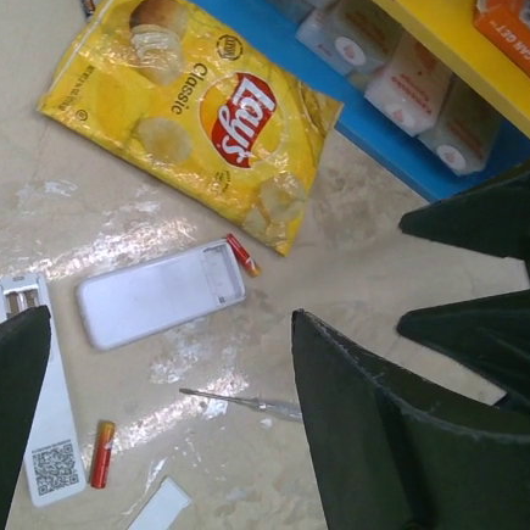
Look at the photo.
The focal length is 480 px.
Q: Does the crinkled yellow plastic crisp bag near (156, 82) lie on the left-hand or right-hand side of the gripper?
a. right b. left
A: b. left
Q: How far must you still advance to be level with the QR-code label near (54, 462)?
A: 1.7 cm
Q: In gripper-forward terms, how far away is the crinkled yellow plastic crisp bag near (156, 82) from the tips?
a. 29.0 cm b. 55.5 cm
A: a. 29.0 cm
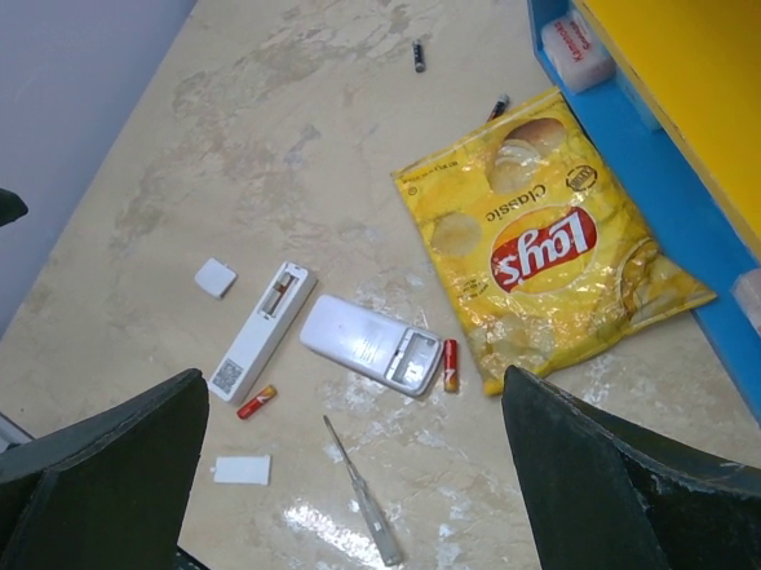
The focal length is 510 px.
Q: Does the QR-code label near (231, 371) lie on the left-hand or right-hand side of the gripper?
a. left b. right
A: a. left
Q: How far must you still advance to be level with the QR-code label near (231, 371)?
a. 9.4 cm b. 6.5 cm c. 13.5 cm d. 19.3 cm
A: d. 19.3 cm
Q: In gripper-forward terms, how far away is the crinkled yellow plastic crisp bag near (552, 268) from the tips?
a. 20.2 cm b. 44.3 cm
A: a. 20.2 cm
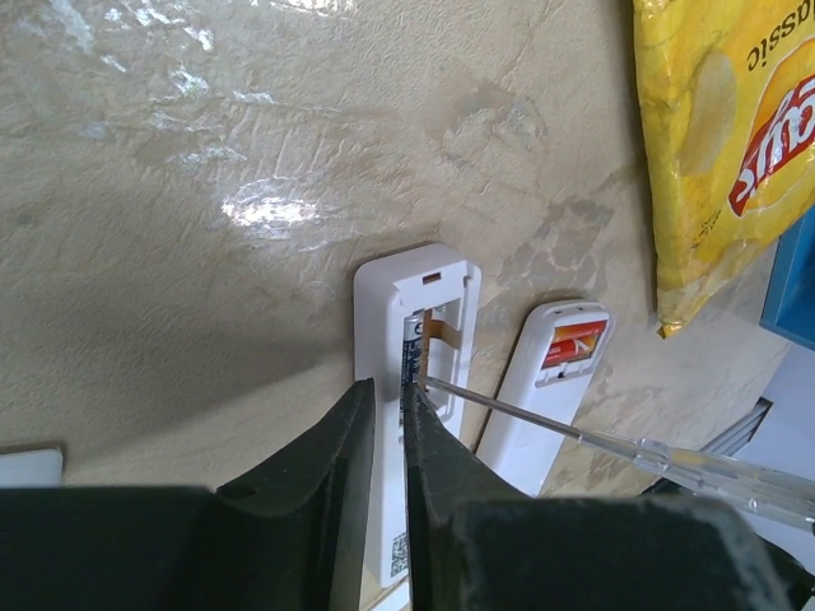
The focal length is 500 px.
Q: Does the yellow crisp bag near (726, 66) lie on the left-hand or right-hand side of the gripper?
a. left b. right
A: b. right
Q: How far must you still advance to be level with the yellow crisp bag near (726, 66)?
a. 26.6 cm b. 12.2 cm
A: b. 12.2 cm
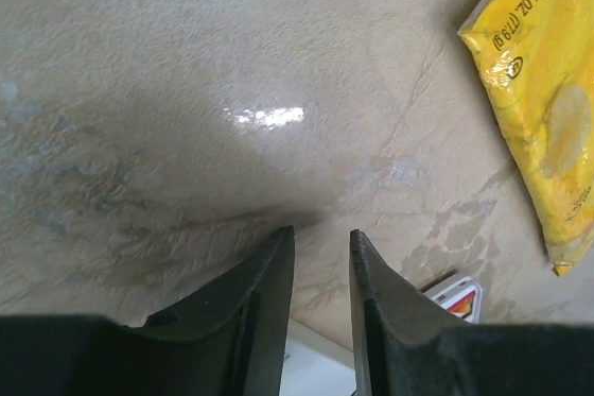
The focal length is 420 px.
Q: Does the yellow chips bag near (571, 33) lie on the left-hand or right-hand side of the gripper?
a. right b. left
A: a. right
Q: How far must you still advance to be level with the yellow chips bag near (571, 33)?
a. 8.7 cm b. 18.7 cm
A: a. 8.7 cm
